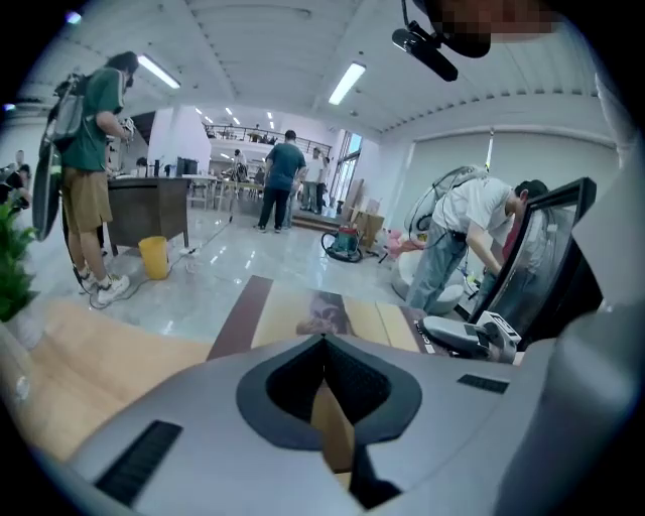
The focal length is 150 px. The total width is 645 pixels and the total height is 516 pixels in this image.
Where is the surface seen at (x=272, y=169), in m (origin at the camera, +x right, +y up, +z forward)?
(-0.753, 1.383, 2.057)

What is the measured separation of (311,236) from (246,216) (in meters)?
1.592

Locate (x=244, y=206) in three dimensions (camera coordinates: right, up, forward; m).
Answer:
(-1.814, 1.281, 3.227)

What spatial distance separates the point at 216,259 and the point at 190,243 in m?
0.543

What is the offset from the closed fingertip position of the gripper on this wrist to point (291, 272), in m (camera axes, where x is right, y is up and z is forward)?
(-0.309, -0.061, 1.371)

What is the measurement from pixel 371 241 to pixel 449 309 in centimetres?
184.2

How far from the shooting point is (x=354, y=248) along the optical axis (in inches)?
91.02

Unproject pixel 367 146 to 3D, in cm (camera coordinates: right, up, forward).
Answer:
(127.7, 326.5, 367.5)

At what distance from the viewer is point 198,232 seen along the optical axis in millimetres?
1769

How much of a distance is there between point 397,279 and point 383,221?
1824 mm

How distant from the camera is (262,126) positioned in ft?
12.266

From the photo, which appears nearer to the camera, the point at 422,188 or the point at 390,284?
the point at 390,284

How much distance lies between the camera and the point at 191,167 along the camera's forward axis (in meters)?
2.910

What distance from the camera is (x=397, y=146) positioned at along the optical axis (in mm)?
2693

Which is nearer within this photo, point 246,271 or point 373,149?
point 246,271

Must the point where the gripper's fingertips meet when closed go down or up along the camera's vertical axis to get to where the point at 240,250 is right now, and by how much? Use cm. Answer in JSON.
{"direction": "up", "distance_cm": 17.5}

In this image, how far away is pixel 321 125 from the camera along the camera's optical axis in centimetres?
434.2

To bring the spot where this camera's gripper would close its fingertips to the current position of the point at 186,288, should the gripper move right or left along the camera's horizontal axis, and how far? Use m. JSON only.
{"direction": "left", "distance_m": 0.980}

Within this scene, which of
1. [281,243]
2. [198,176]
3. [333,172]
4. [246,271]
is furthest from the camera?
[333,172]

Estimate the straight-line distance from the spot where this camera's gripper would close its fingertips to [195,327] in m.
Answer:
0.950

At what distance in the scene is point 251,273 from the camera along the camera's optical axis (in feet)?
4.234

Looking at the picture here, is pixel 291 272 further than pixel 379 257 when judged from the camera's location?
No

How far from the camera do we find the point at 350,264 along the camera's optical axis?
2.032 metres

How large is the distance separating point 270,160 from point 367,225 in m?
1.948

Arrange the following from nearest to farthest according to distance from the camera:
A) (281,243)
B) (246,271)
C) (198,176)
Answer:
(246,271) < (281,243) < (198,176)

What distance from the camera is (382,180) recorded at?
127.83 inches

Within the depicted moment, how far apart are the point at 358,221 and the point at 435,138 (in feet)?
7.174
